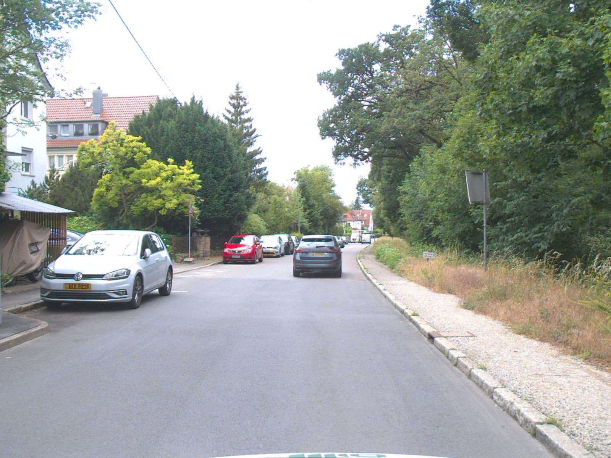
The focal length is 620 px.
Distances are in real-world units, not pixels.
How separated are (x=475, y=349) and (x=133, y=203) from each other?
976 inches

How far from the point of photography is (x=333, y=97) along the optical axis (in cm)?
5439

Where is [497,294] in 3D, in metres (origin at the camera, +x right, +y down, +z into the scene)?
(3.63, 1.18, 11.64)

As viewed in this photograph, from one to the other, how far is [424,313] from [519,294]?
5.56 feet

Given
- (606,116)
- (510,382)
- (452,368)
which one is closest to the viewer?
(510,382)

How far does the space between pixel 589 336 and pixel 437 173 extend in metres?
22.2

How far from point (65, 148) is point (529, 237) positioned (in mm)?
41841

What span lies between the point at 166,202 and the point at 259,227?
2267cm

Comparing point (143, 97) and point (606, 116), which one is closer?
point (606, 116)

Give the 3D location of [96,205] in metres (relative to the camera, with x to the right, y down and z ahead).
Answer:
(-10.16, -1.07, 30.00)

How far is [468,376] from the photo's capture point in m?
6.75

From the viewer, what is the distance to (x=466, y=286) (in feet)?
48.5

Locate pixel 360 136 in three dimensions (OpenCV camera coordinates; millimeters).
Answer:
(5312, -8553, 60001)

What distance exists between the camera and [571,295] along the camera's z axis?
29.1ft

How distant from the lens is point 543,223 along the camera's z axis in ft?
60.9

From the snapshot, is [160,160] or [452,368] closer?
[452,368]

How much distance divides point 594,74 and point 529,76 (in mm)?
1446

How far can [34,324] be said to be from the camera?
9276 millimetres

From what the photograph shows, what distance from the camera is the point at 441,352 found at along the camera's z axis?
8.12 m

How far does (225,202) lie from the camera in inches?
1385

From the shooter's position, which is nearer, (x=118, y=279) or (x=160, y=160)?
(x=118, y=279)

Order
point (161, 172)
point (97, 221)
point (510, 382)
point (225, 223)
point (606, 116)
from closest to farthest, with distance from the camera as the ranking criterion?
point (510, 382), point (606, 116), point (161, 172), point (97, 221), point (225, 223)

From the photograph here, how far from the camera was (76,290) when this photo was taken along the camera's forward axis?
11119 mm
